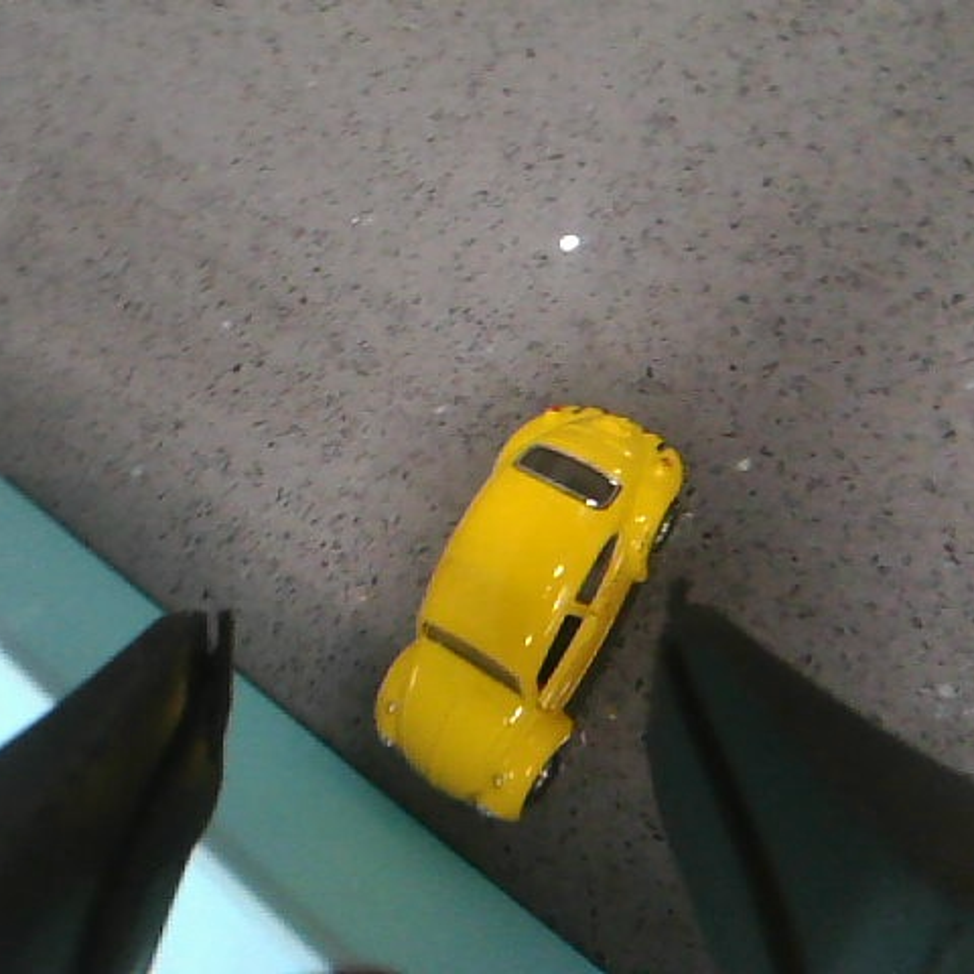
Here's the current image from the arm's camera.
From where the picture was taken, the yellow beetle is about 0.238 m away.
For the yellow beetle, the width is 0.045 m.
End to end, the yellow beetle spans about 0.104 m.
